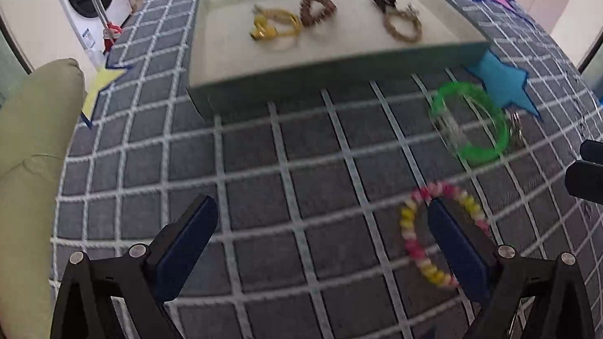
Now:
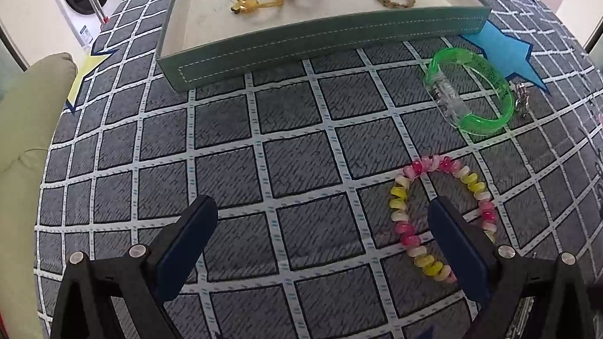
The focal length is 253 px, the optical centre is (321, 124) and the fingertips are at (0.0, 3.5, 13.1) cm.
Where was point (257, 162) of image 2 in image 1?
[284, 187]
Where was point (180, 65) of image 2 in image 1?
[208, 92]
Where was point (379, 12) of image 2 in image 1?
[391, 46]
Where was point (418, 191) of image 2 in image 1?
[423, 212]
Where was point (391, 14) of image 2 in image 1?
[402, 50]
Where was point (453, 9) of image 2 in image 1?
[456, 45]
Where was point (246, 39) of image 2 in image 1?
[273, 73]
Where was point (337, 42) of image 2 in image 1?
[352, 75]
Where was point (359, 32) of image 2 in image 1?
[372, 66]
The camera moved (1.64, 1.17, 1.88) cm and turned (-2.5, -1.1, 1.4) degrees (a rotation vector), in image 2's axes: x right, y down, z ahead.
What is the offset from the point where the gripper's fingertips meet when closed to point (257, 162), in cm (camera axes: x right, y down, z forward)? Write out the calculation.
Match in image 1: (284, 187)
Lens distortion: small
Without the rotation = (284, 187) rotated by (2.5, 1.1, -1.4) degrees = (291, 176)
Disparity in x = 291 − 257 = 34 px
Pixels from centre = 291 − 321 = -30 px
Depth = (focal length × move right − pixels from centre × move ahead) ÷ disparity = (253 × 1.64 − (-30) × 1.88) ÷ 34 = (414.92 − (-56.4)) ÷ 34 = 471.32 ÷ 34 = 13.9 cm
Right of the camera ≈ -3.7 cm
Down from the camera ≈ 2.2 cm
From the fingertips = (right, down, depth) − fingertips = (-3.7, 2.2, 13.9) − (0.0, 3.5, 13.1) = (-3.7, -1.3, 0.8) cm
Between the fingers? maybe
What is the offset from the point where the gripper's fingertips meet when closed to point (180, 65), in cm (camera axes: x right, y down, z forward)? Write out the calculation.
Match in image 1: (208, 92)
Lens distortion: too large to triangulate
Estimated depth ≈ 14.2 cm
Right of the camera ≈ -9.2 cm
Down from the camera ≈ -3.8 cm
From the fingertips = (right, down, depth) − fingertips = (-9.2, -3.8, 14.2) − (0.0, 3.5, 13.1) = (-9.2, -7.3, 1.1) cm
Between the fingers? no
